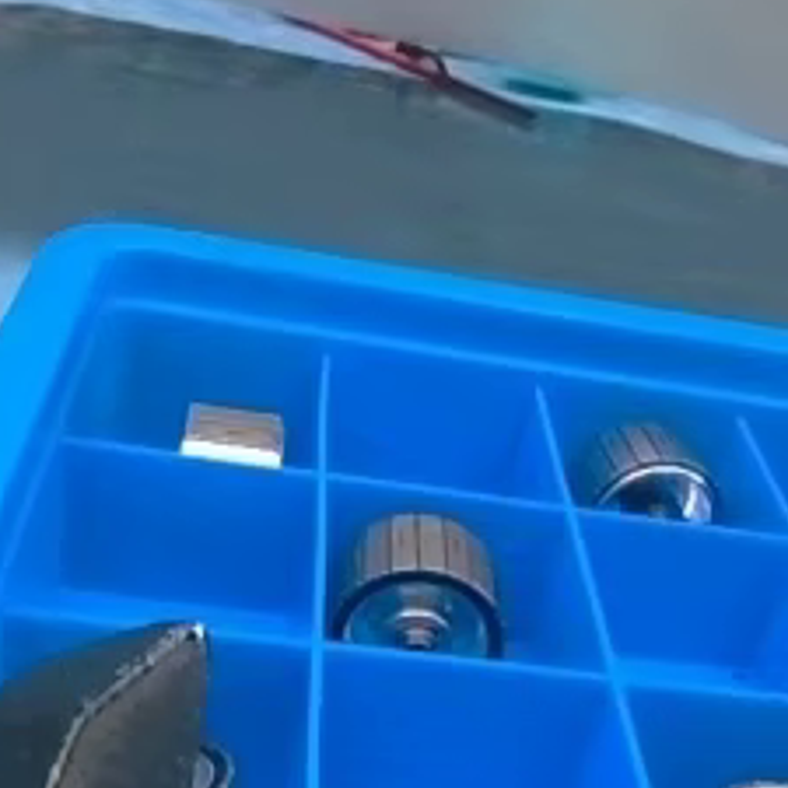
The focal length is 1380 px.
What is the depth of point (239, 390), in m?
0.323
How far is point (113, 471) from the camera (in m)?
0.265
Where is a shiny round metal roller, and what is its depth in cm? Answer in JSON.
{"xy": [418, 590], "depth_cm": 26.3}
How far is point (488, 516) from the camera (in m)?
0.283
